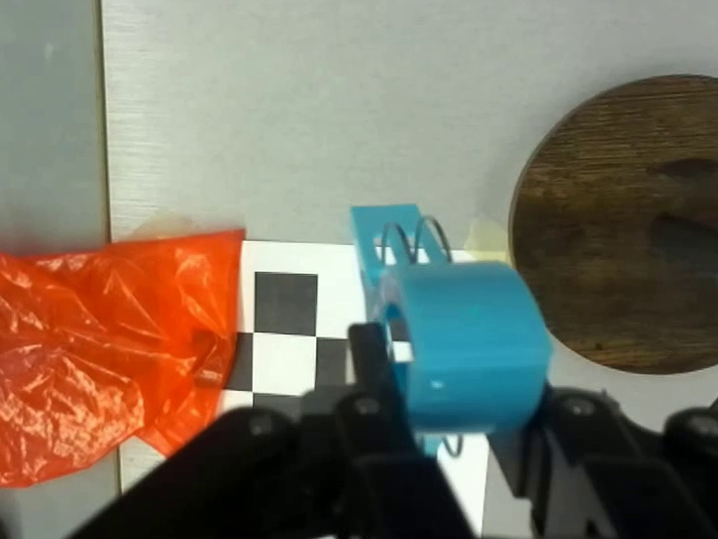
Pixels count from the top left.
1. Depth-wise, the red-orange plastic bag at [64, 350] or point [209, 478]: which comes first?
Pretty sure it's point [209, 478].
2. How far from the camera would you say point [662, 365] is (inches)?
It's roughly 17.4 inches from the lens.
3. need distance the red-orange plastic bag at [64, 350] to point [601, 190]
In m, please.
Looks like 0.333 meters.
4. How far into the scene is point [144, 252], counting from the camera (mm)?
I'd say 440 millimeters.
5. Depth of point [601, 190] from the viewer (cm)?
Roughly 42.5 centimeters.
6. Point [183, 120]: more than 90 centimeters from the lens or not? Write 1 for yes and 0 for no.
0
